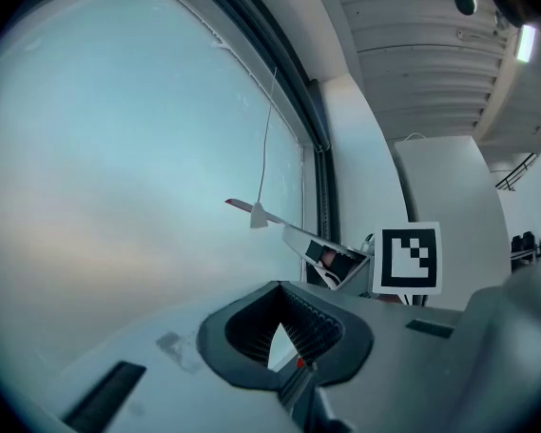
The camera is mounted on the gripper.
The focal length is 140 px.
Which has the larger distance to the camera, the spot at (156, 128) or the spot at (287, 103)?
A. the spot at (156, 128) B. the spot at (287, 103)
B
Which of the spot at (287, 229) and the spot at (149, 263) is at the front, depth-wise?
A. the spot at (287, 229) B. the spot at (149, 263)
B
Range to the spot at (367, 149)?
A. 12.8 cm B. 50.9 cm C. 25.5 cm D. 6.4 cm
B
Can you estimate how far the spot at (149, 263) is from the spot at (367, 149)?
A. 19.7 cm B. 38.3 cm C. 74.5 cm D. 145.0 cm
C
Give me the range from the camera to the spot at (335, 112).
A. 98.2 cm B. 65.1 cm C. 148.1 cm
B
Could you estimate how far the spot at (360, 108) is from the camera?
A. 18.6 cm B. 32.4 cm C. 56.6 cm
C
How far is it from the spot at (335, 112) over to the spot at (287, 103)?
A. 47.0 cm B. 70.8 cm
A
